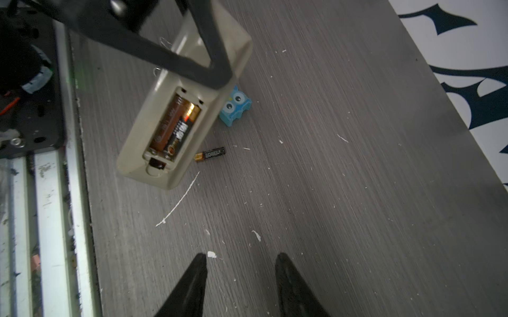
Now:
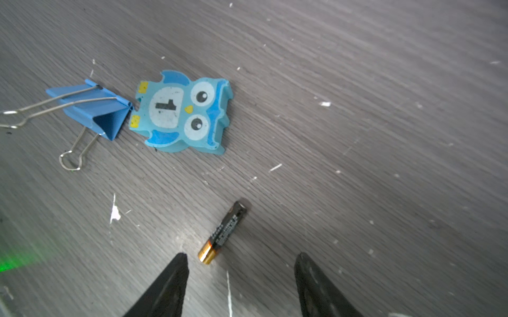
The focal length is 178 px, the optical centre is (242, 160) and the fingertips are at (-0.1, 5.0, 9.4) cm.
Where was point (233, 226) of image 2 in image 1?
[215, 154]
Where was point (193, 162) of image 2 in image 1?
[214, 120]
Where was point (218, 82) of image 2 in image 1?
[247, 99]
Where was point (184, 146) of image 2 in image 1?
[218, 109]
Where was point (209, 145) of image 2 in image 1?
[229, 117]
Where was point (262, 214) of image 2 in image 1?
[229, 161]
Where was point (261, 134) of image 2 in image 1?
[249, 132]
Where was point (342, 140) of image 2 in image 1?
[278, 158]
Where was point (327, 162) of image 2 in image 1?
[267, 161]
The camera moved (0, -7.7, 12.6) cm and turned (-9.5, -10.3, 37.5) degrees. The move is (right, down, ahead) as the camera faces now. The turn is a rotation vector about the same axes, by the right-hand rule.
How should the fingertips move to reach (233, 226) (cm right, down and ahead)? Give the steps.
In image 1: (215, 154)
Lens distortion: small
Corrected for the turn = (215, 154) rotated by (9.5, 10.3, -37.5) degrees = (237, 134)
Shift in y = 134 − 226 = -92 px
Pixels from centre = 134 − 160 = -26 px
Depth = (focal length × move down − pixels from centre × move ahead) / shift = (178 × (-7.7) − (-26) × 12.6) / (-92) = (-1370.6 − (-327.6)) / (-92) = -1043 / (-92) = 11.3 cm
Right of the camera ≈ -0.6 cm
Down from the camera ≈ 4.0 cm
Offset = (right, down, depth) − fingertips = (-0.6, 4.0, 11.3) − (-0.1, 5.0, 9.4) = (-0.5, -1.0, 1.9) cm
Would the fingertips close on that exact spot? no
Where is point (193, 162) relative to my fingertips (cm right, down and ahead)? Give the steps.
In image 1: (214, 120)
Lens distortion: small
Corrected for the turn = (214, 120) rotated by (9.5, 10.3, -37.5) degrees = (215, 107)
Shift in y = 107 − 162 = -55 px
Pixels from centre = 107 − 160 = -53 px
Depth = (focal length × move down − pixels from centre × move ahead) / shift = (178 × (-7.7) − (-53) × 12.6) / (-55) = (-1370.6 − (-667.8)) / (-55) = -702.8 / (-55) = 12.8 cm
Right of the camera = (x − centre x) × depth / focal length = (193 − 242) × 12.8 / 178 = -3.5 cm
Down from the camera = (y − centre y) × depth / focal length = (162 − 160) × 12.8 / 178 = 0.1 cm
Offset = (right, down, depth) − fingertips = (-3.5, 0.1, 12.8) − (-0.1, 5.0, 9.4) = (-3.4, -4.9, 3.4) cm
Would the fingertips close on that exact spot? no
